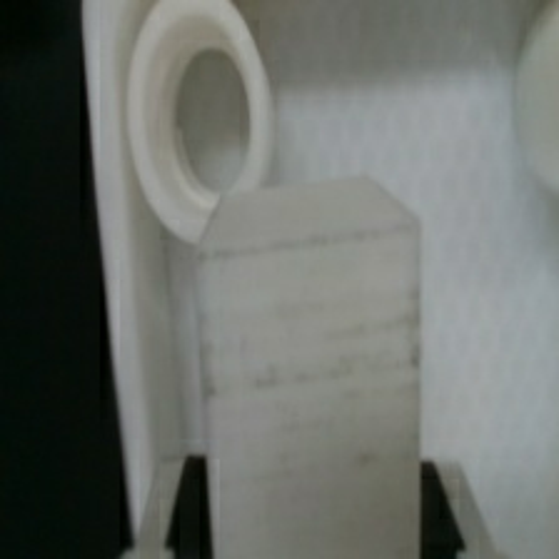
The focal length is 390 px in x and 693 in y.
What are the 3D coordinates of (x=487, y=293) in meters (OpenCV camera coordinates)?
(0.063, 0.003, 0.123)

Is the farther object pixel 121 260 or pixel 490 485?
pixel 490 485

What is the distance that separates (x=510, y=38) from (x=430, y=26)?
0.91 inches

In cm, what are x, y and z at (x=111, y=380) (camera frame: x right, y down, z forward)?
(-5.7, 2.0, 13.0)

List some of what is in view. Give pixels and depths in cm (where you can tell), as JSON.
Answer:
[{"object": "leg", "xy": [300, 325]}, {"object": "panel", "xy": [450, 150], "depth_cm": 11.8}]

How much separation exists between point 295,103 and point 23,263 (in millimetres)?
92

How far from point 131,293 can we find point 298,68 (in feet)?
0.20

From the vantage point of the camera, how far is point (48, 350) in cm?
13.0

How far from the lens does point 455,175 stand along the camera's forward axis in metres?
0.12

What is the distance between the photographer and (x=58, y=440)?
0.439 feet

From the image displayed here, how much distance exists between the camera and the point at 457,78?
11.6cm

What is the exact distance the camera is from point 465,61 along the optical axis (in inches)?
4.54

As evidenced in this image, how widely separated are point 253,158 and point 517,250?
0.274 feet

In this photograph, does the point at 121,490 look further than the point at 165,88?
Yes

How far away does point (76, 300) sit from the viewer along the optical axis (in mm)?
128

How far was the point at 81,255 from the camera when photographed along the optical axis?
126mm

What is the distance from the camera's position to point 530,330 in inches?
4.86
